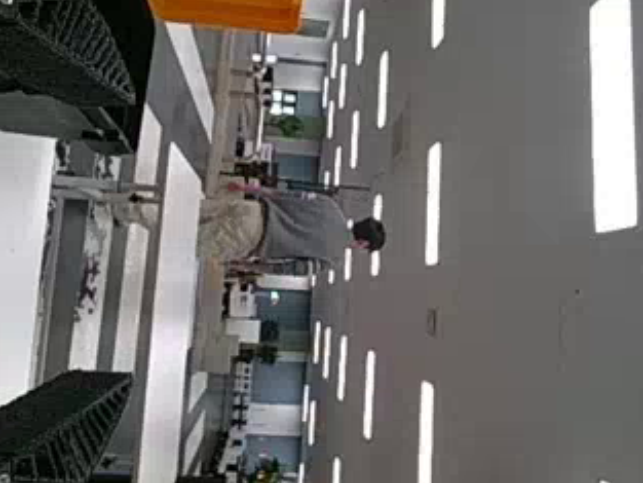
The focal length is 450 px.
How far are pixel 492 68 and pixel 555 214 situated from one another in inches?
63.87

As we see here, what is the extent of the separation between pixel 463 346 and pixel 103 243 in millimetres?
2880

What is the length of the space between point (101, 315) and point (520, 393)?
8.984 ft

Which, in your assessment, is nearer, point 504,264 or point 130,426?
point 504,264

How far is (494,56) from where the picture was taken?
3.707 m

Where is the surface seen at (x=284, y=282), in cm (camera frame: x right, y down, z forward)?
(-106.0, 116.2, 1261.3)

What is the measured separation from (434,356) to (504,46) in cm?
281.3

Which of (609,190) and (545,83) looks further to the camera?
(545,83)

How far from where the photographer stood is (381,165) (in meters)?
7.217

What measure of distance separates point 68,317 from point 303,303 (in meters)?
10.491

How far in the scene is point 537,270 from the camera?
2.845m

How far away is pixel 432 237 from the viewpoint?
180.53 inches

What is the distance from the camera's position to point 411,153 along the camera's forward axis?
5.655 metres

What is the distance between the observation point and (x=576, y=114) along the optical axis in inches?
102.79

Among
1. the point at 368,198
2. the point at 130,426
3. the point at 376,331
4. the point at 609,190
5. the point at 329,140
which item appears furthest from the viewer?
the point at 329,140

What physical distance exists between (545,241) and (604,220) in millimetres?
517

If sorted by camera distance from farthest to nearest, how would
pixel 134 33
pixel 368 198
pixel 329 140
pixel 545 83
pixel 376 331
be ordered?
pixel 329 140
pixel 368 198
pixel 376 331
pixel 545 83
pixel 134 33

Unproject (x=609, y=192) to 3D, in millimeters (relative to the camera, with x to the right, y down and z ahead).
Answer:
(1431, -247, 2266)

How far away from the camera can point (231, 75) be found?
7.099m

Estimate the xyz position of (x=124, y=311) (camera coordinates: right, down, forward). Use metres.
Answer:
(-1.460, 0.517, 3.228)

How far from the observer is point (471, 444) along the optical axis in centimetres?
349.2

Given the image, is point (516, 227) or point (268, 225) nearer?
point (268, 225)

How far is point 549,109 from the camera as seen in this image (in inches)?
112.80
